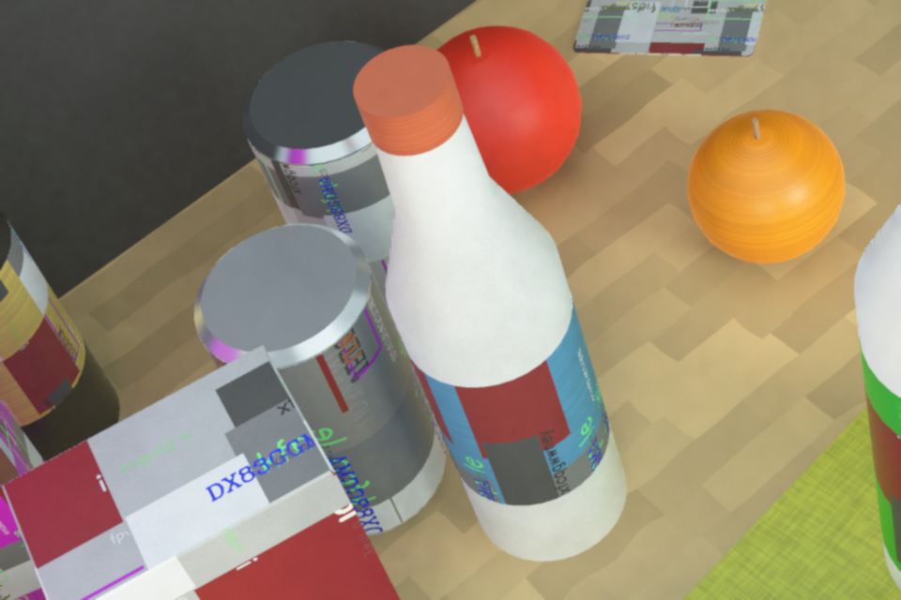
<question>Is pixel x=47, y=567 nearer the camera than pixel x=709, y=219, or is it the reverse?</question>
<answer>pixel x=47, y=567</answer>
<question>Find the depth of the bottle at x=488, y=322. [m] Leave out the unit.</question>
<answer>0.608</answer>
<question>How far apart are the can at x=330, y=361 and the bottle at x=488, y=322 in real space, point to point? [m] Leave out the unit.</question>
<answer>0.075</answer>
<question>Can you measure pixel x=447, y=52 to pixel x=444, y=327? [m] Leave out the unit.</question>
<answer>0.228</answer>
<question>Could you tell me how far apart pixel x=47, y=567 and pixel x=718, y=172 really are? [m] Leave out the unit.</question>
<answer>0.316</answer>
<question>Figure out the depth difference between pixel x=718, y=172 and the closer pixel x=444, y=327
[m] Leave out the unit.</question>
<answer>0.136</answer>
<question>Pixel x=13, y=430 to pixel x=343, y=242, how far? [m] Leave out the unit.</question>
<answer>0.142</answer>
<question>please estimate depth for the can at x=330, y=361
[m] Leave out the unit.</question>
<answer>0.658</answer>
